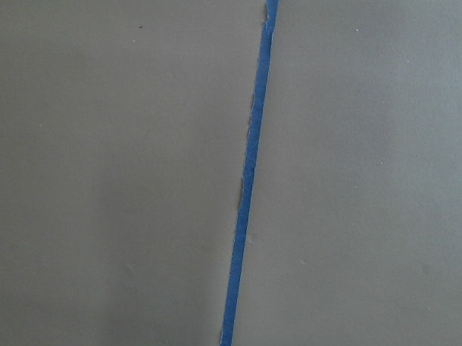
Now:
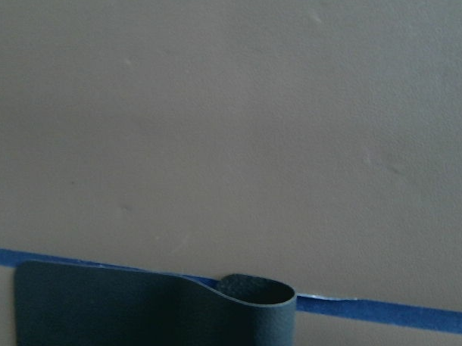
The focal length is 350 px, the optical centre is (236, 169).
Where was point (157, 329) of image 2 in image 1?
out of view
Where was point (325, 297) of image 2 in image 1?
out of view
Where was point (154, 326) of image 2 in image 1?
out of view
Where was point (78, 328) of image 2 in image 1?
out of view
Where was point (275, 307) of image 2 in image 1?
out of view
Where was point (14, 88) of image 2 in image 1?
out of view
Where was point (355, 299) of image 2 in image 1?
out of view
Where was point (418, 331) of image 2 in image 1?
out of view
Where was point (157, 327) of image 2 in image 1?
out of view
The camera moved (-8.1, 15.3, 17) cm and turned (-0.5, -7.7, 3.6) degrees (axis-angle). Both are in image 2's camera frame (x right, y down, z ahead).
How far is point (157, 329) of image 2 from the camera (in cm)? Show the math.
Match in image 1: out of view, so can't triangulate
Depth ≈ 17.0 cm
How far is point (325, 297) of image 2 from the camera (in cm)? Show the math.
Match in image 1: out of view, so can't triangulate
Depth ≈ 16.1 cm
